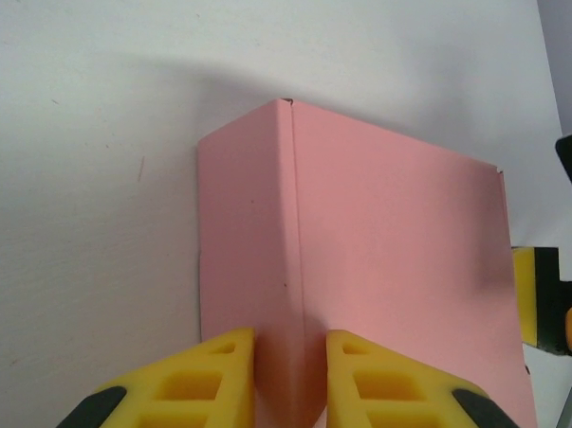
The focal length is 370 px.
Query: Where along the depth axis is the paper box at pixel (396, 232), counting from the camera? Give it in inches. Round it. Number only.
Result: 5
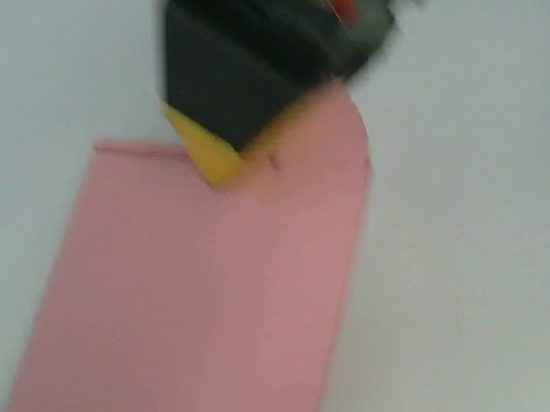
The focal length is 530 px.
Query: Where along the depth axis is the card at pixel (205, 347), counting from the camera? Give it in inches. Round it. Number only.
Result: 8
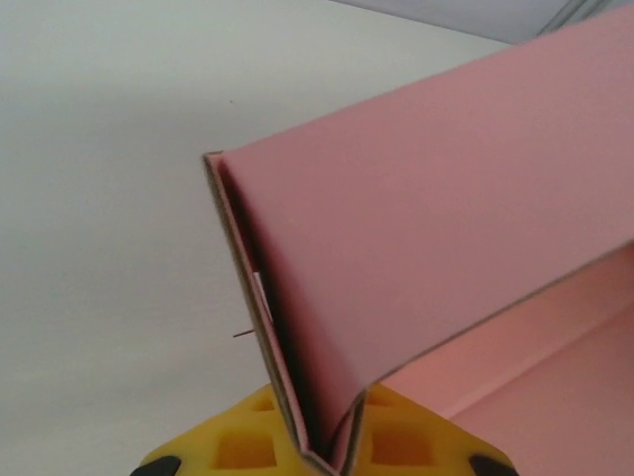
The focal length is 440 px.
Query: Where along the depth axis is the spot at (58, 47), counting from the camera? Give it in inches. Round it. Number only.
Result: 12
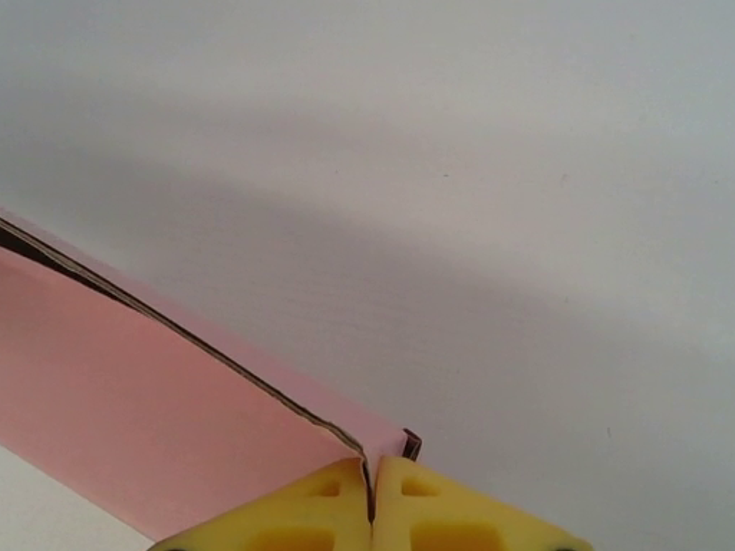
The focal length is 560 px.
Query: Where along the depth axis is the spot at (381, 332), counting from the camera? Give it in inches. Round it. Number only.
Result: 9
